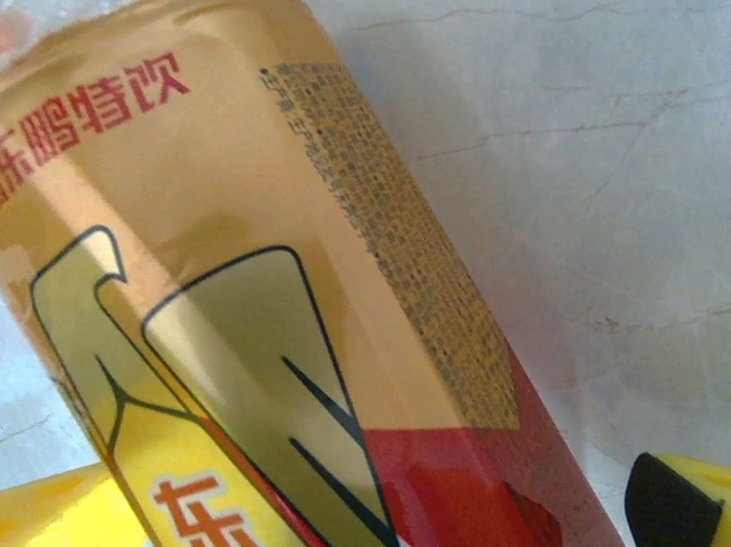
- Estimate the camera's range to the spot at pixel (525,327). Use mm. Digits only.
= 111
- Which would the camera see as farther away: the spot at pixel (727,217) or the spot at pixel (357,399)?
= spot at pixel (727,217)
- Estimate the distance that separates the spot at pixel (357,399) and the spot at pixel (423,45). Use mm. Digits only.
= 71
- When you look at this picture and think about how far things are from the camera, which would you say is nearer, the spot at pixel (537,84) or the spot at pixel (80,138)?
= spot at pixel (80,138)
